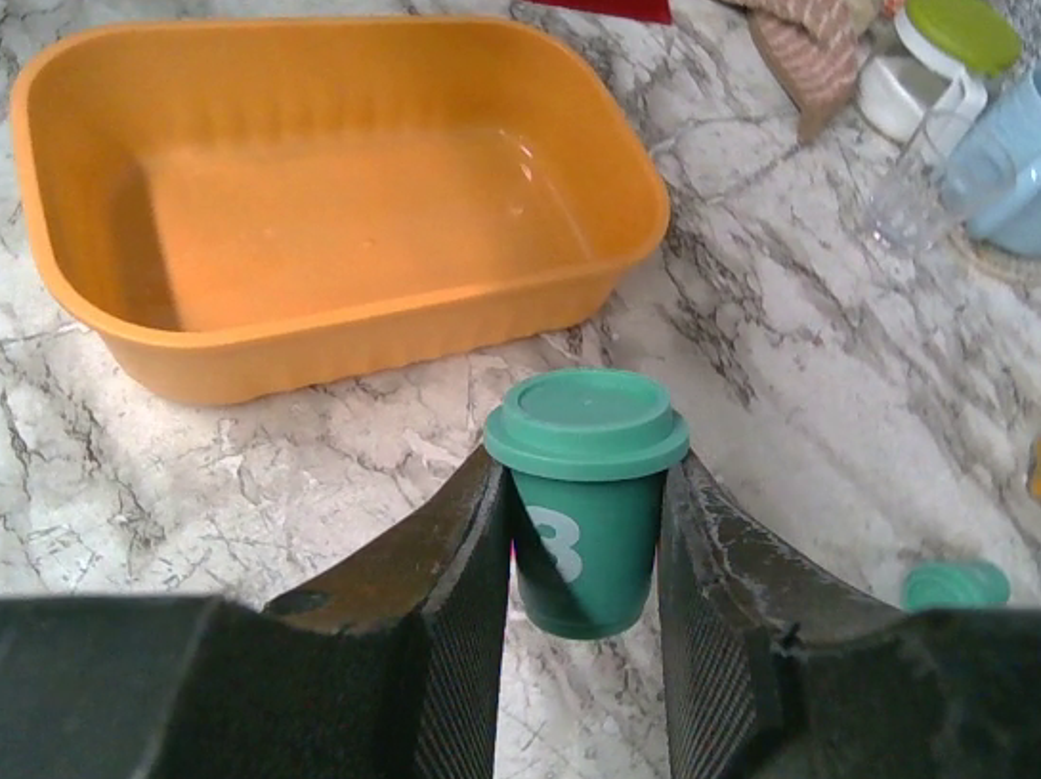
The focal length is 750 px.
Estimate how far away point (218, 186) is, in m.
0.350
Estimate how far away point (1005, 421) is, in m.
0.425
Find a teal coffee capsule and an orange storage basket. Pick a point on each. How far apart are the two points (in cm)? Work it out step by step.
Teal coffee capsule: at (585, 508), depth ~ 12.2 cm
Orange storage basket: at (346, 361), depth ~ 29.4 cm
Difference in the image plane ~ 10.0 cm
Depth difference = 29.4 - 12.2 = 17.2 cm
Straight-line distance = sqrt(difference in the image plane**2 + depth difference**2) = sqrt(10.0**2 + 17.2**2) = 19.9 cm
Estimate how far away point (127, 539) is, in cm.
26.3
